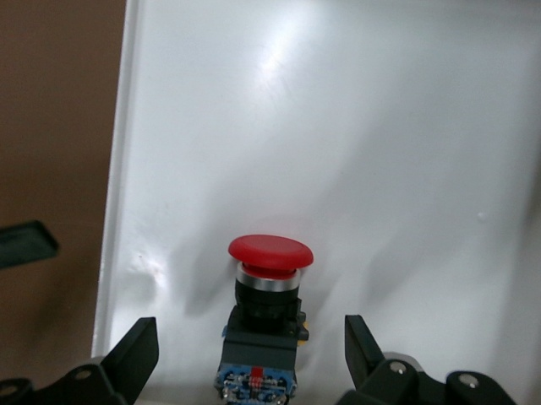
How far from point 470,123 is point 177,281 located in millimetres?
250

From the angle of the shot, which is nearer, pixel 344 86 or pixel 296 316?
pixel 296 316

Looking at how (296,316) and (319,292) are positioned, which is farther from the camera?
(319,292)

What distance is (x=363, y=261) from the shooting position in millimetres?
253

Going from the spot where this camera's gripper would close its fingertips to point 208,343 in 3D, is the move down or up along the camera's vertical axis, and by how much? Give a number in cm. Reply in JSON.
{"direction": "down", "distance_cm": 5.4}

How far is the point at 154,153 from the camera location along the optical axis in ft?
0.82

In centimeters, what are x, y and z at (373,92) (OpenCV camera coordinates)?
(7.3, -8.1, 23.6)

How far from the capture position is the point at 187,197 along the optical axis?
25.3cm

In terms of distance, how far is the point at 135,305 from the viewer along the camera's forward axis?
0.859 feet

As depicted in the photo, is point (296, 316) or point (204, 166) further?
point (204, 166)

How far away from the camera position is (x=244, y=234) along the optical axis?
0.822 ft

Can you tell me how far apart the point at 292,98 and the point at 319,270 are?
133 mm

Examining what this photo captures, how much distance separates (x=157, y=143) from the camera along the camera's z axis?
250mm

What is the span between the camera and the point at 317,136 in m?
0.24

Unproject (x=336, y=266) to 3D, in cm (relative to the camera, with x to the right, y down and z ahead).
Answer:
(5.0, 4.9, 25.4)

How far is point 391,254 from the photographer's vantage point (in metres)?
0.25

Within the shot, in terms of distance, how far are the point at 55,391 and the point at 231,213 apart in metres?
0.16

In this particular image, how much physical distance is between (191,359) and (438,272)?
0.21m

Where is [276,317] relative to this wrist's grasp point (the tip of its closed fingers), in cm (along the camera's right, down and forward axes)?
(1.4, 1.1, 3.9)

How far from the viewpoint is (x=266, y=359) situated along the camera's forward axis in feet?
0.64

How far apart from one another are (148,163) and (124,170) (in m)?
0.02

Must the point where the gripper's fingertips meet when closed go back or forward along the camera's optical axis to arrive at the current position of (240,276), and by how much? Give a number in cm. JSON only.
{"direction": "forward", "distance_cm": 4.4}

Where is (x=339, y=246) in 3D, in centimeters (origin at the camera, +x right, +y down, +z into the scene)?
(5.2, 3.3, 25.2)

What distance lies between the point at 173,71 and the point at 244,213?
0.12m

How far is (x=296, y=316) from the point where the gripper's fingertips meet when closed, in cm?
5.8
